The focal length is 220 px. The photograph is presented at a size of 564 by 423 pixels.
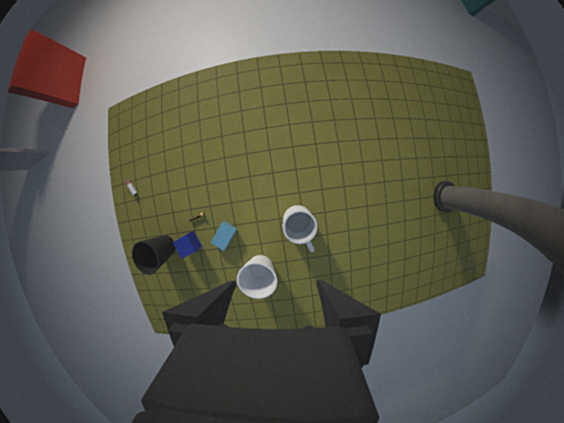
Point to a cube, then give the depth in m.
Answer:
[187, 244], 0.475 m

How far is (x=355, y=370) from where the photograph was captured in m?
0.047

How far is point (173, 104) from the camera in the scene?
473 mm

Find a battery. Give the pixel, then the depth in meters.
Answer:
(131, 187), 0.491 meters

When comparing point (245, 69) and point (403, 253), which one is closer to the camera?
point (245, 69)

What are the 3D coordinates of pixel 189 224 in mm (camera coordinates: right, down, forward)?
(-237, 33, 516)

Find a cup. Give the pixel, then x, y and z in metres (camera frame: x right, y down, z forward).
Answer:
(258, 278), at (-0.061, 0.168, 0.521)

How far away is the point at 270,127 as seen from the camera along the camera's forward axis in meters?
0.481

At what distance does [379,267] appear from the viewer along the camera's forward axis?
20.71 inches

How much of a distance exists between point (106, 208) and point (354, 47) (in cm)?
218.5

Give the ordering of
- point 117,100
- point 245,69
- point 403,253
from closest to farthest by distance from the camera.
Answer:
point 245,69, point 403,253, point 117,100

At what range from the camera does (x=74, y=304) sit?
1.456m

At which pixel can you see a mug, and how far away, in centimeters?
(300, 225), 50.8 centimeters

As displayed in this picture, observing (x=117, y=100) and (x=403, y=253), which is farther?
(x=117, y=100)

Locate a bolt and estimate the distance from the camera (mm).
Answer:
[197,217], 503 mm

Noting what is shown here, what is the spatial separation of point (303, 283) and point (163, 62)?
169.6cm

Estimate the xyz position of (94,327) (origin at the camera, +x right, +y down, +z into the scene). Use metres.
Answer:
(-2.090, 1.269, 1.487)

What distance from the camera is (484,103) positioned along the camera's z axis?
1.131 meters

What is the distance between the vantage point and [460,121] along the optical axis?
1.518ft

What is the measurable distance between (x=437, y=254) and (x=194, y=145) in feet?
2.450

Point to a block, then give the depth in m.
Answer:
(223, 235), 0.492 m

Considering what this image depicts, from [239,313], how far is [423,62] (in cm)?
92.7

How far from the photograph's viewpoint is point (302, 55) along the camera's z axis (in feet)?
1.484
